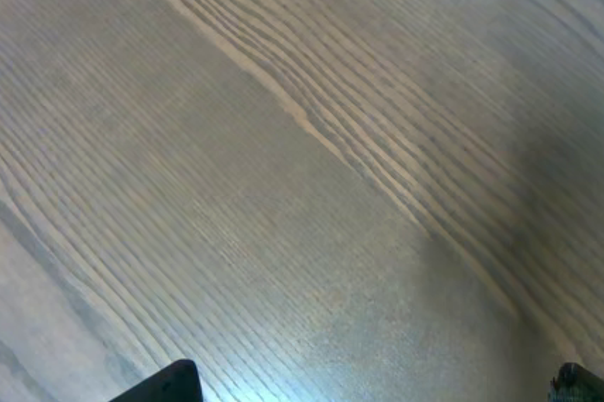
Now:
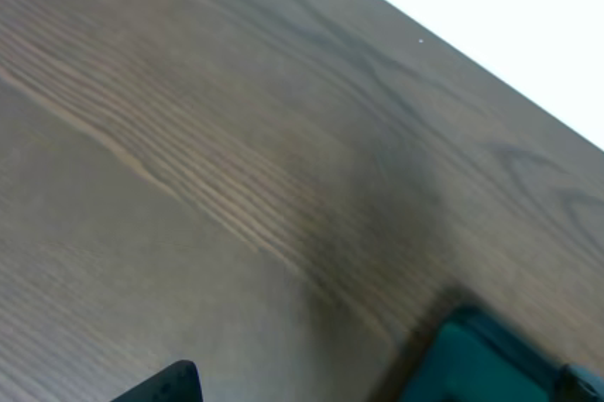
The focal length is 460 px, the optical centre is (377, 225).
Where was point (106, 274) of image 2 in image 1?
[257, 242]
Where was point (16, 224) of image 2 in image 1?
[174, 175]
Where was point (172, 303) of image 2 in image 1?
[324, 287]
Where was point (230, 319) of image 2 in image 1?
[387, 317]
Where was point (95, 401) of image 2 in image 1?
[235, 386]
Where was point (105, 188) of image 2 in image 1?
[263, 139]
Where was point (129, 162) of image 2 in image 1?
[291, 110]
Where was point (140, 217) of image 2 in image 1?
[298, 178]
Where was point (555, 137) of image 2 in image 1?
out of view
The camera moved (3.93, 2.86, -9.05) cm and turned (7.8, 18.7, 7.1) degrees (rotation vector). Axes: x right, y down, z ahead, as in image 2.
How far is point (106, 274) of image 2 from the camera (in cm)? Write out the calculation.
In image 1: (257, 242)
Lens distortion: small
Corrected for the turn = (257, 242) rotated by (-7.8, -18.7, -7.1) degrees = (79, 342)
Shift in y = 342 - 274 = 68 px
Pixels from centre = 342 - 225 = 117 px
Depth = (focal length × move down - pixels from centre × move ahead) / shift = (460 × 2.86 - 117 × (-9.05)) / 68 = (1315.6 - (-1058.85)) / 68 = 2374.45 / 68 = 34.9 cm
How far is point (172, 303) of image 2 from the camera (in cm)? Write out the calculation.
In image 1: (324, 287)
Lens distortion: small
Corrected for the turn = (324, 287) rotated by (-7.8, -18.7, -7.1) degrees = (169, 379)
Shift in y = 379 - 303 = 76 px
Pixels from centre = 379 - 225 = 154 px
Depth = (focal length × move down - pixels from centre × move ahead) / shift = (460 × 2.86 - 154 × (-9.05)) / 76 = (1315.6 - (-1393.7)) / 76 = 2709.3 / 76 = 35.6 cm
